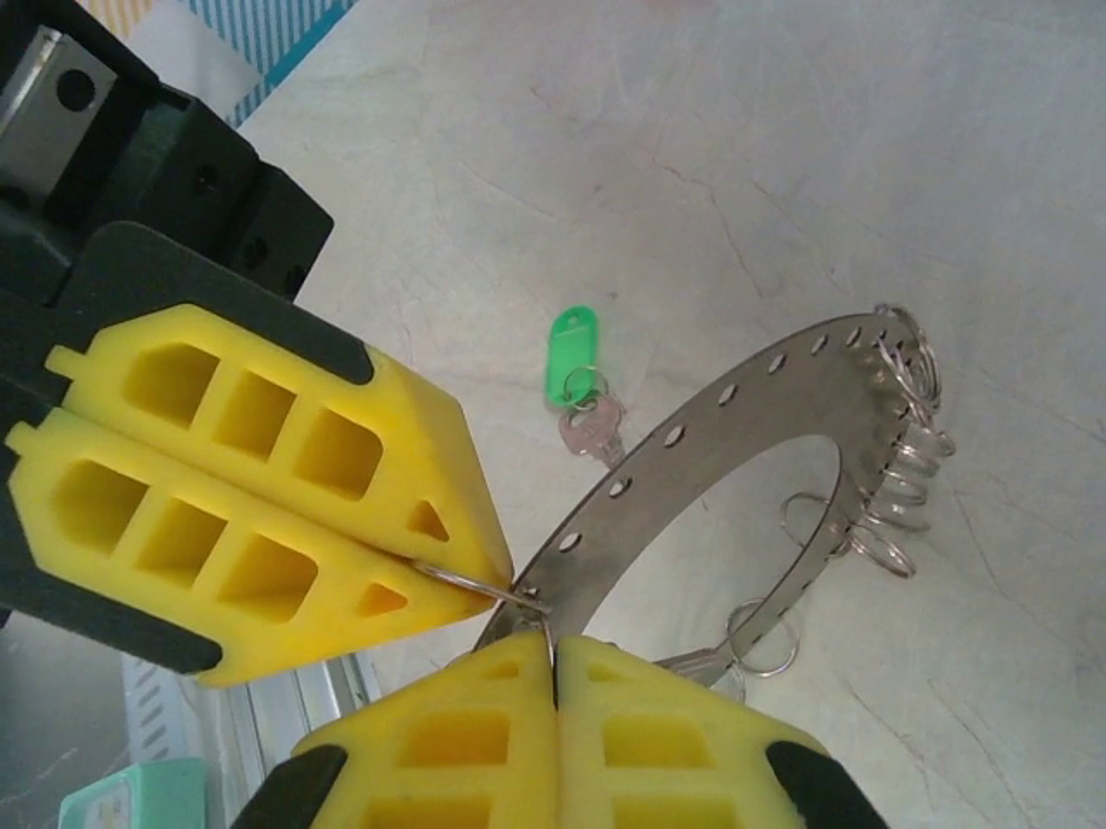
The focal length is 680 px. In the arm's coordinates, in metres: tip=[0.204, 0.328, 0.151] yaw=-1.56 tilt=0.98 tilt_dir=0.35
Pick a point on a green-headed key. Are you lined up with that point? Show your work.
Green-headed key: at (571, 354)
Going straight down, the gripper lands at: (764, 706)
Gap right in the image: about -0.059 m
Gap up in the image: about 0.137 m
Image right, in the arm's axes = (cos(yaw), sin(yaw)) = (cos(-1.56), sin(-1.56)) = (0.011, -1.000)
Image up, in the arm's axes = (-sin(yaw), cos(yaw)) = (1.000, 0.011)
Move = gap right * image right + gap up * image up = -0.059 * (0.011, -1.000) + 0.137 * (1.000, 0.011) = (0.136, 0.061) m
Goal = tip + move = (0.204, 0.328) + (0.136, 0.061) = (0.340, 0.389) m
Distance to move = sqrt(0.136^2 + 0.061^2) = 0.149 m
Lined up (within 0.02 m)? 0.149 >= 0.02, so no
